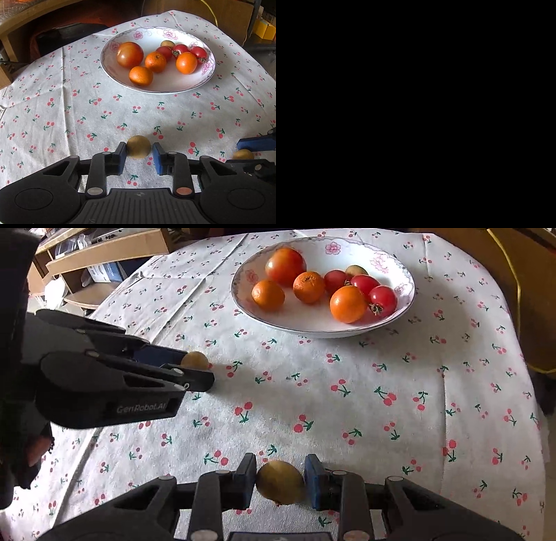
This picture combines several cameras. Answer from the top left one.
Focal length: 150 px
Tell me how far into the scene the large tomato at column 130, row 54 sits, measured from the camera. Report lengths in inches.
about 8.4 in
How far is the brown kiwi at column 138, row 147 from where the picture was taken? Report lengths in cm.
about 14.4 cm
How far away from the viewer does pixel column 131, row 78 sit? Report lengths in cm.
about 19.5 cm
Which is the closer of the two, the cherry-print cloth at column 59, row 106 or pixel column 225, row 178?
pixel column 225, row 178
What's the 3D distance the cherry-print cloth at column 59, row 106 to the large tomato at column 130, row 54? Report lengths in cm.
about 13.3 cm
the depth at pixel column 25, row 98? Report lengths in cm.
about 22.5 cm
